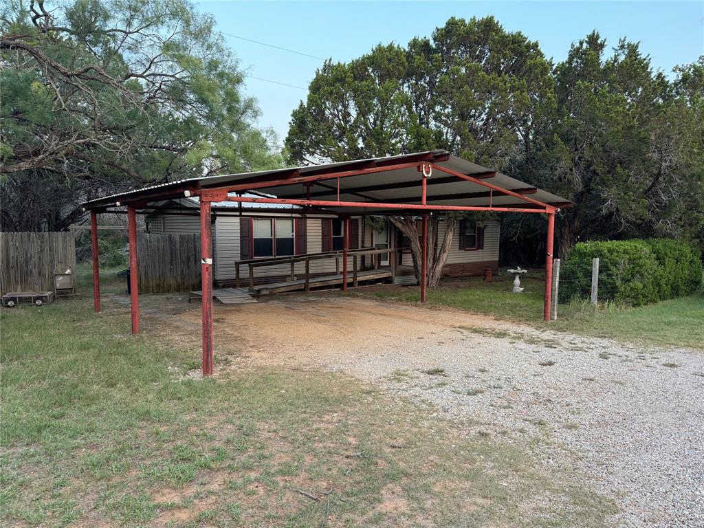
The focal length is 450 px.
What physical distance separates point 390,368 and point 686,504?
344cm

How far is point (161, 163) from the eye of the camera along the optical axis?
1054cm

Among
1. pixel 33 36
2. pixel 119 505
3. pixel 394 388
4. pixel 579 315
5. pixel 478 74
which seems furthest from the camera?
pixel 478 74

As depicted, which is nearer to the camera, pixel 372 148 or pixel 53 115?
pixel 53 115

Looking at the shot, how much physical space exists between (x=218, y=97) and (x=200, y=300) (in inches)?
188

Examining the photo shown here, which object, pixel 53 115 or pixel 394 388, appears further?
pixel 53 115

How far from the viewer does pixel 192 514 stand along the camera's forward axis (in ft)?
9.07

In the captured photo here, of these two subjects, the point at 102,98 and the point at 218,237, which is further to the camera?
the point at 218,237

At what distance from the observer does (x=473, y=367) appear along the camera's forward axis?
599 cm

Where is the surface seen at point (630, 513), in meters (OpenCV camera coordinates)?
(1.75, 1.57, 2.84)

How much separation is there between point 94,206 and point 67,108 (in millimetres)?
1961

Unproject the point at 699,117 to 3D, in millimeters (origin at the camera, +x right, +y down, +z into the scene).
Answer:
(9054, -3824, 11766)

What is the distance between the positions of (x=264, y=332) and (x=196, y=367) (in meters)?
2.22

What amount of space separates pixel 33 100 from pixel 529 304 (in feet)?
36.2

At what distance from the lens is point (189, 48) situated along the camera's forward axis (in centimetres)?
961

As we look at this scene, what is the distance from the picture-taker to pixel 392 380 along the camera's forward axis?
5422 millimetres

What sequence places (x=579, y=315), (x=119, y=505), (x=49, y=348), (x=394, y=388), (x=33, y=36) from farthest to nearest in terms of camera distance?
(x=579, y=315) > (x=33, y=36) > (x=49, y=348) > (x=394, y=388) > (x=119, y=505)

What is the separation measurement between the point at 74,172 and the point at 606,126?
45.5ft

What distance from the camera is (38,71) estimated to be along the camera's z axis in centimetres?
788

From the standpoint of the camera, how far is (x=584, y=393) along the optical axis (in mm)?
5012

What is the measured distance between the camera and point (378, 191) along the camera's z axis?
10.1 meters

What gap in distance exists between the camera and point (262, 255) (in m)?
13.5

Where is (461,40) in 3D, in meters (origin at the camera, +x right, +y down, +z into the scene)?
(2.97, -6.05, 12.24)
